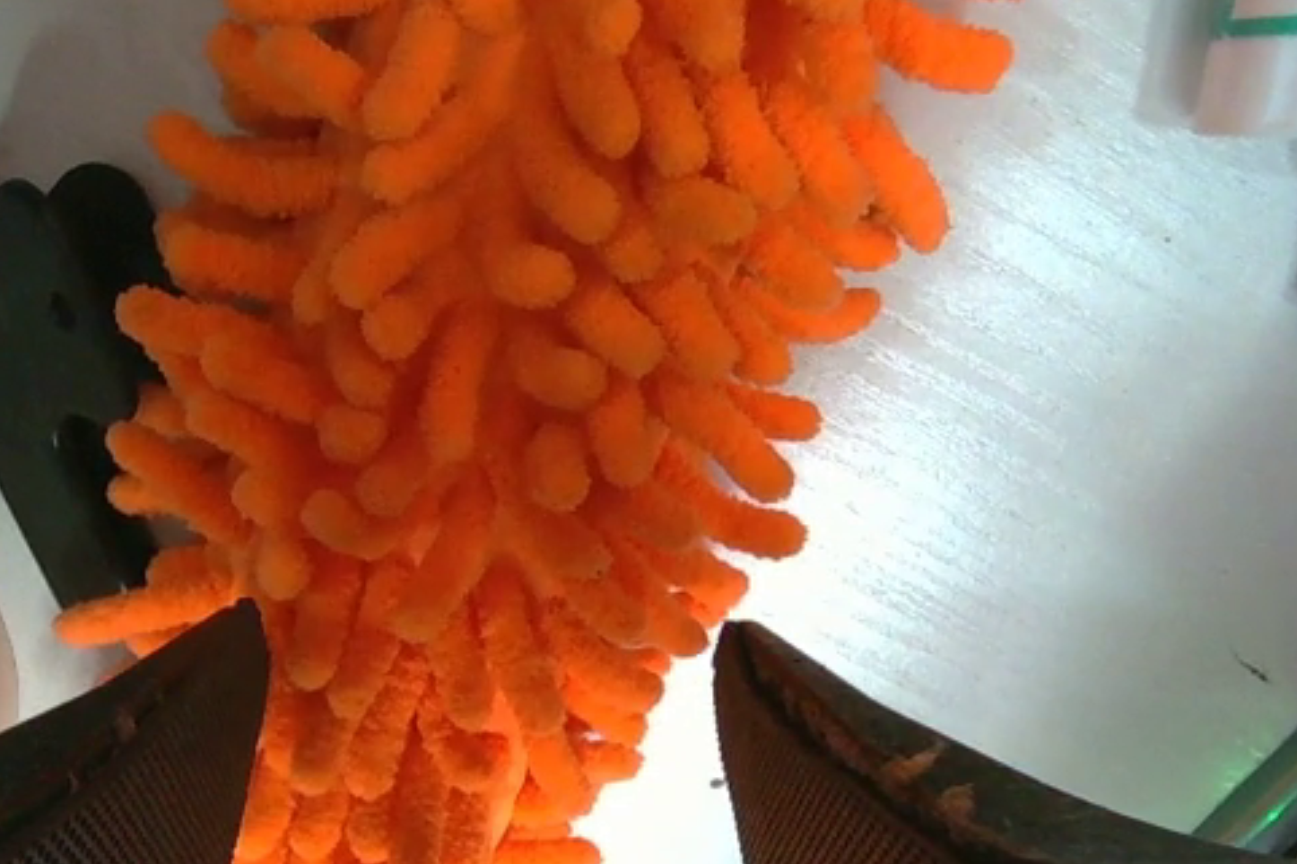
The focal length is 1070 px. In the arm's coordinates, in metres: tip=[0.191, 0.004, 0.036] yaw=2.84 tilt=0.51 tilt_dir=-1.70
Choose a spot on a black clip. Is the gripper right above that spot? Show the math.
Black clip: at (9, 273)
Going straight down, the gripper lands at: (489, 638)
Error right in the picture ≈ -0.071 m
Error up in the picture ≈ 0.046 m
Picture right, in the arm's axes = (cos(yaw), sin(yaw)) = (cos(2.84), sin(2.84)) = (-0.955, 0.297)
Picture up, in the arm's axes = (-sin(yaw), cos(yaw)) = (-0.297, -0.955)
Move = error right × picture right + error up × picture up = -0.071 × (-0.955, 0.297) + 0.046 × (-0.297, -0.955) = (0.054, -0.065) m
New position = tip + move = (0.191, 0.004) + (0.054, -0.065) = (0.245, -0.061) m
Length of the move = √(0.054² + (-0.065)²) = 0.085 m
Lined up (within 0.02 m)? 0.085 ≥ 0.02, so no
